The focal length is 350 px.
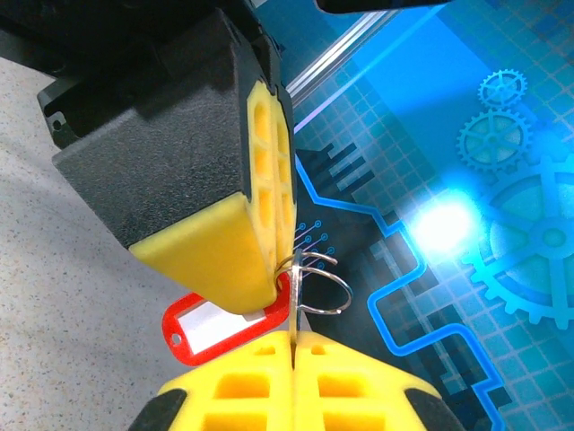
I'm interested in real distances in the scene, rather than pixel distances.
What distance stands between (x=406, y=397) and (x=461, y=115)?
2.499ft

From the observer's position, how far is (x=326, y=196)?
839mm

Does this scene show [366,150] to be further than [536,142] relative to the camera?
Yes

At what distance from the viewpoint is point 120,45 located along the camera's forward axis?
88mm

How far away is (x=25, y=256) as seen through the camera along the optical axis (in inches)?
15.71

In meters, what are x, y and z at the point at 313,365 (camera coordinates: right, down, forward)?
(0.005, 0.030, 0.072)

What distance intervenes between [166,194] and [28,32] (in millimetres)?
47

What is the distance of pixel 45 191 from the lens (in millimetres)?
466

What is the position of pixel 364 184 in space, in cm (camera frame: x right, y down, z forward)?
(17.2, -7.8, 79.3)

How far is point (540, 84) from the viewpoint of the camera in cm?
63.5

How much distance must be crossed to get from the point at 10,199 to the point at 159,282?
21.5 cm

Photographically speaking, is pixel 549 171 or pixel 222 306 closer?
pixel 222 306

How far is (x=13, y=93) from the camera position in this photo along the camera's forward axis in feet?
1.704

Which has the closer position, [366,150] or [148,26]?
[148,26]

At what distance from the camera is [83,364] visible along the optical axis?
382 millimetres

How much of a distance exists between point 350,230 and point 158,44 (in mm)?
725

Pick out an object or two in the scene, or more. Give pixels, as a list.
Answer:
- keyring (220, 325)

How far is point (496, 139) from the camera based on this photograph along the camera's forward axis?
660 millimetres
